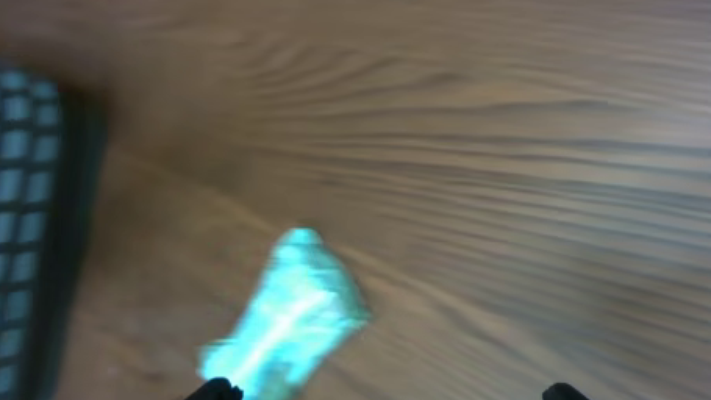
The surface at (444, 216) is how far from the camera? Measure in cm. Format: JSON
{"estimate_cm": 28.1}
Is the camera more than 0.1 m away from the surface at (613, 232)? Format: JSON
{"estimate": true}
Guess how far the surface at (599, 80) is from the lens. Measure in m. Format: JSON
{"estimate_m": 0.237}
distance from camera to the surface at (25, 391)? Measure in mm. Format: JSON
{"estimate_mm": 511}
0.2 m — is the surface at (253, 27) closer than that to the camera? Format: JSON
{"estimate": false}
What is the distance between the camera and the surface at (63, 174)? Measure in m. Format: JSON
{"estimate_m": 0.472}
